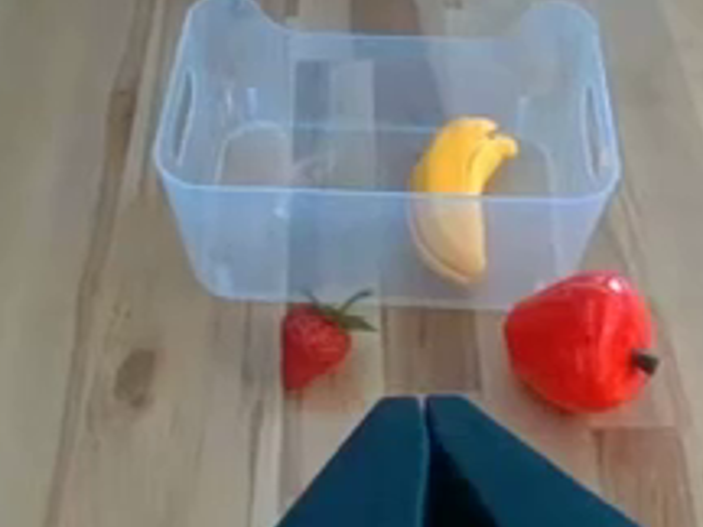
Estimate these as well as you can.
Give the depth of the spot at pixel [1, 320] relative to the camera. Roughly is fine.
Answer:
0.49m
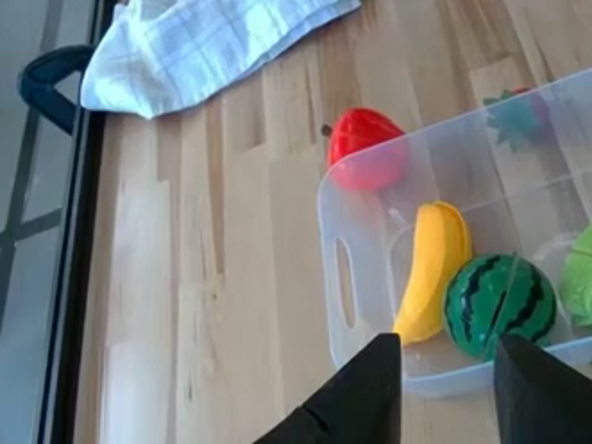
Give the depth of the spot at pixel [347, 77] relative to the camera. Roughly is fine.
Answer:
0.50m
